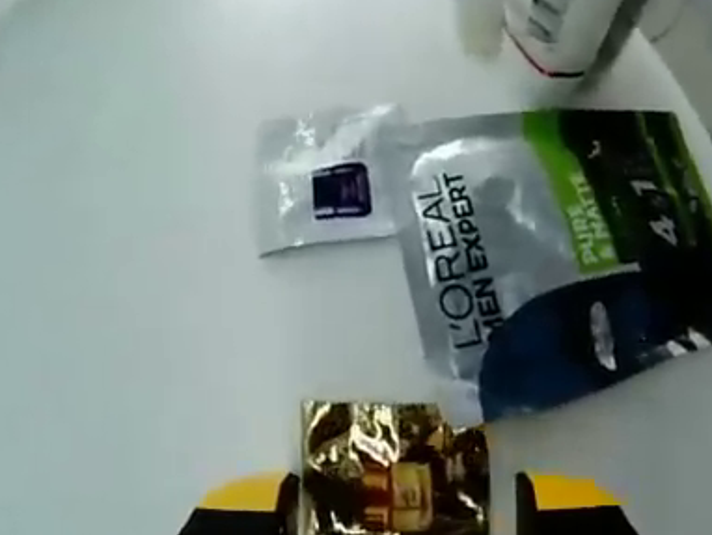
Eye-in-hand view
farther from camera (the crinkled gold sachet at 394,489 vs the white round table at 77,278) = The white round table
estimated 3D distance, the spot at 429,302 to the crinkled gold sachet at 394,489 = 6 centimeters
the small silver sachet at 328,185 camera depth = 15 centimeters
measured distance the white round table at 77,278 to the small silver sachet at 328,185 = 13 centimeters
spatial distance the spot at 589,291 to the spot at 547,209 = 3 centimeters
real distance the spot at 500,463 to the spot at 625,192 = 12 centimeters
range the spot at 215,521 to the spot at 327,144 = 14 centimeters
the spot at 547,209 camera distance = 14 centimeters
